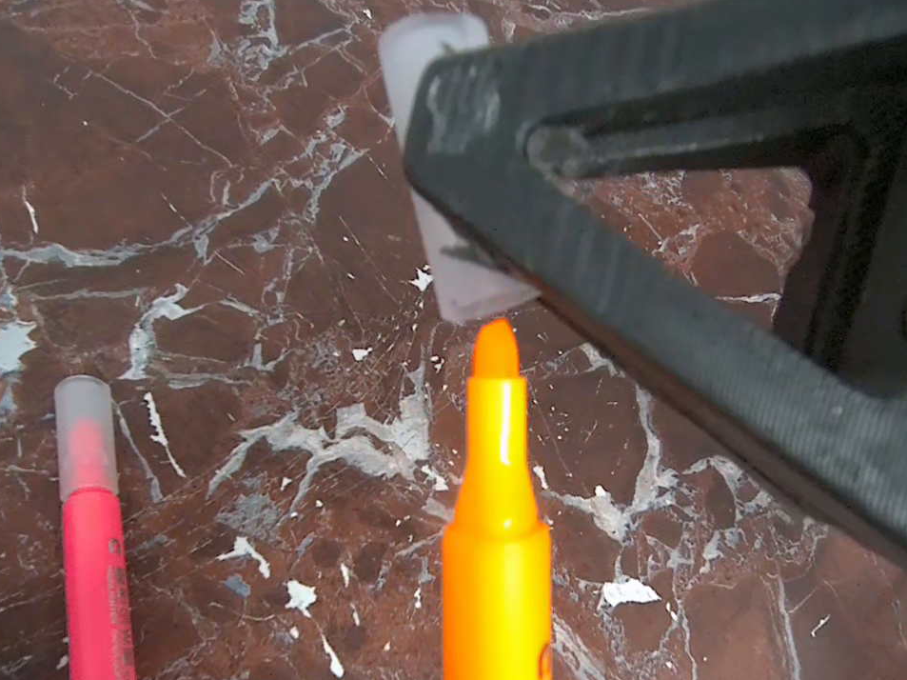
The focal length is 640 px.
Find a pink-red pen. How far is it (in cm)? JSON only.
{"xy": [101, 651], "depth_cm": 17.8}
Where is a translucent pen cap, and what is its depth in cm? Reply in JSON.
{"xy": [82, 397], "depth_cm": 20.5}
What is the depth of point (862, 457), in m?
0.066
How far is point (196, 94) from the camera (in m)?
0.284
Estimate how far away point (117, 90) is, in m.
0.269
